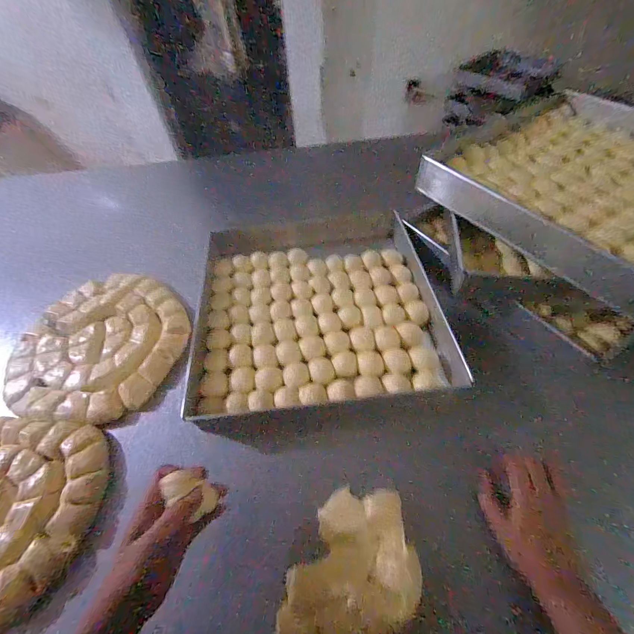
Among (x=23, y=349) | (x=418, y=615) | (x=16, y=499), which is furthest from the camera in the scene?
(x=23, y=349)

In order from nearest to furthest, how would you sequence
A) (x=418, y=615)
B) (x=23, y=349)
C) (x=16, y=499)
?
(x=418, y=615) → (x=16, y=499) → (x=23, y=349)

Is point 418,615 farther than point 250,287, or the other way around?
point 250,287

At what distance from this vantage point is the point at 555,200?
493 mm

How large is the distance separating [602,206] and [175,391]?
759 millimetres

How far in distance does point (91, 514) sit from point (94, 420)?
12.6 cm

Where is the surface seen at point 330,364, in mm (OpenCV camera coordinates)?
(22, 78, 491)

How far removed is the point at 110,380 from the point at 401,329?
0.501 meters

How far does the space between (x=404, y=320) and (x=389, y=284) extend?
0.286 feet

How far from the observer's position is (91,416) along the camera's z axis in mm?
461

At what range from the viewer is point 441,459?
0.404 metres

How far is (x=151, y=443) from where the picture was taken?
45.4 centimetres

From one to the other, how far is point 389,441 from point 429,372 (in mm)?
124

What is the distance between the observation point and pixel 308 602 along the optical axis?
0.325m

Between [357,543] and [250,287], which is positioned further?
[250,287]

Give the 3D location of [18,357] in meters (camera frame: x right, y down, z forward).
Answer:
(-0.557, 0.076, 0.555)

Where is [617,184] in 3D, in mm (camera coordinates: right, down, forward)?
(507, -224, 503)

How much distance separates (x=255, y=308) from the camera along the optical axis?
566 millimetres

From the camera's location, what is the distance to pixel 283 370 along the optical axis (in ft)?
1.607

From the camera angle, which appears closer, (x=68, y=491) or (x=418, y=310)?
(x=68, y=491)

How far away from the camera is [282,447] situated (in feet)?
1.377

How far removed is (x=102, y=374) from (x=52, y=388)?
77 mm

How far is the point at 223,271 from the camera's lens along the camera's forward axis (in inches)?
24.08
